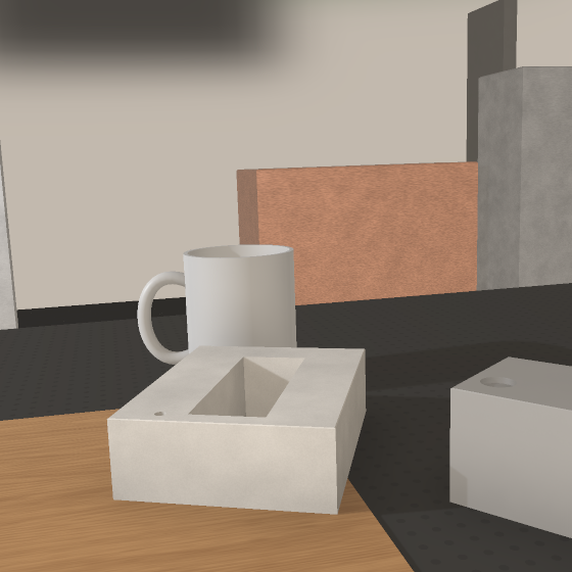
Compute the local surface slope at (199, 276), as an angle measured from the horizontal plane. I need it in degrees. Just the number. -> 90
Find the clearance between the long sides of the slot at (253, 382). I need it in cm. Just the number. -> 4
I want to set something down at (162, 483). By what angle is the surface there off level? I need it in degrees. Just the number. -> 90
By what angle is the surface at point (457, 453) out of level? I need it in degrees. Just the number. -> 90
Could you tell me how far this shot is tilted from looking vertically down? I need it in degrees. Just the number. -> 80
